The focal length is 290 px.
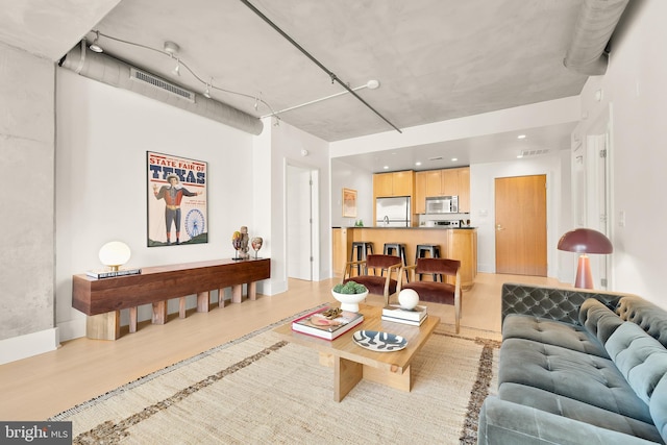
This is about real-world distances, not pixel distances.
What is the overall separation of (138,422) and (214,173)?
10.7 feet

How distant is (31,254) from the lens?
2.53 metres

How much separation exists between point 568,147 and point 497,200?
5.28 ft

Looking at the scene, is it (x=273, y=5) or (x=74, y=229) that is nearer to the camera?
(x=273, y=5)

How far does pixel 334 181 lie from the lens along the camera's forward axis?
613 centimetres

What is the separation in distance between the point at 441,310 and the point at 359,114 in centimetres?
311

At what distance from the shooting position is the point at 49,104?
2.63 meters

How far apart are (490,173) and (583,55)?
4139mm

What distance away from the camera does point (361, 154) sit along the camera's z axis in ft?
18.9

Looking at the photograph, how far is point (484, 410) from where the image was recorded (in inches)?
39.1

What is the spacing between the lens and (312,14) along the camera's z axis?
237cm

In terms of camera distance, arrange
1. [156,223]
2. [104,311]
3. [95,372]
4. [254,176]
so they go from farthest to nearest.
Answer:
[254,176], [156,223], [104,311], [95,372]

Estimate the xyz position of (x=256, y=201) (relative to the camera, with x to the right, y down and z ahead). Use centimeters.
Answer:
(-127, -35, 480)

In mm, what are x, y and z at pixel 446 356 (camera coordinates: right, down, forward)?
(951, 1130, 2428)

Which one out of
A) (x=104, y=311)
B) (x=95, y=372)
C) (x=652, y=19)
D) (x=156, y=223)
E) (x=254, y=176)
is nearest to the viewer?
(x=652, y=19)

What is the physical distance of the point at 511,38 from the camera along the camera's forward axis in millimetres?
2674

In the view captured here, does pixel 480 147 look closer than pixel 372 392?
No

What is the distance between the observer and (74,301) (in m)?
2.84

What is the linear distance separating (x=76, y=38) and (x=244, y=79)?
4.97 ft

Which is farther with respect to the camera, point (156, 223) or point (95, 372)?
point (156, 223)

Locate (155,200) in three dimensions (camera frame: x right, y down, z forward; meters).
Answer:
(-2.18, -0.27, 3.55)

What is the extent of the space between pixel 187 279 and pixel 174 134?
1.89 m

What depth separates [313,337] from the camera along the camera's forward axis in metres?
1.91
